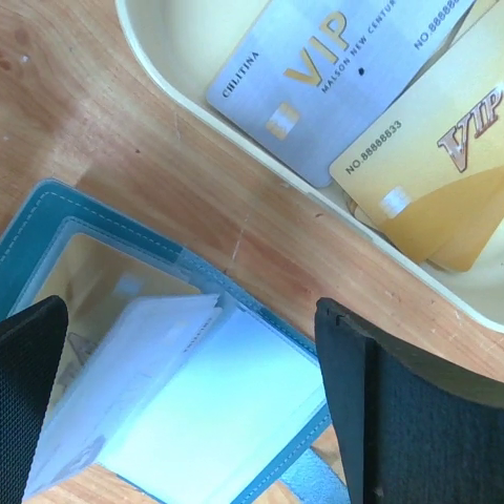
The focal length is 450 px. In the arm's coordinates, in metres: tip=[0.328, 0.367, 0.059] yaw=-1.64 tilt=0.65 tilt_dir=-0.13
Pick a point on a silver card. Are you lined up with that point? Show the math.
Silver card: at (331, 55)
Where the gripper would land if lowered vertically: (189, 291)
Offset right in the picture ≈ 0.049 m
Offset up in the picture ≈ 0.083 m
Picture right, in the arm's axes = (cos(yaw), sin(yaw)) = (cos(-1.64), sin(-1.64)) = (-0.069, -0.998)
Picture up, in the arm's axes = (-sin(yaw), cos(yaw)) = (0.998, -0.069)
Move = offset right × picture right + offset up × picture up = 0.049 × (-0.069, -0.998) + 0.083 × (0.998, -0.069) = (0.079, -0.055) m
Target = tip + move = (0.328, 0.367) + (0.079, -0.055) = (0.407, 0.312) m
Distance to move = √(0.079² + (-0.055)²) = 0.096 m
Lined up (within 0.02 m)? 0.096 ≥ 0.02, so no
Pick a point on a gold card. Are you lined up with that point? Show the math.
Gold card: at (433, 172)
Where the gripper would land if lowered vertically: (189, 291)
Offset right in the picture ≈ 0.090 m
Offset up in the picture ≈ 0.043 m
Picture right, in the arm's axes = (cos(yaw), sin(yaw)) = (cos(-1.64), sin(-1.64)) = (-0.069, -0.998)
Picture up, in the arm's axes = (-sin(yaw), cos(yaw)) = (0.998, -0.069)
Move = offset right × picture right + offset up × picture up = 0.090 × (-0.069, -0.998) + 0.043 × (0.998, -0.069) = (0.037, -0.093) m
Target = tip + move = (0.328, 0.367) + (0.037, -0.093) = (0.365, 0.274) m
Distance to move = √(0.037² + (-0.093)²) = 0.100 m
Lined up (within 0.02 m)? 0.100 ≥ 0.02, so no
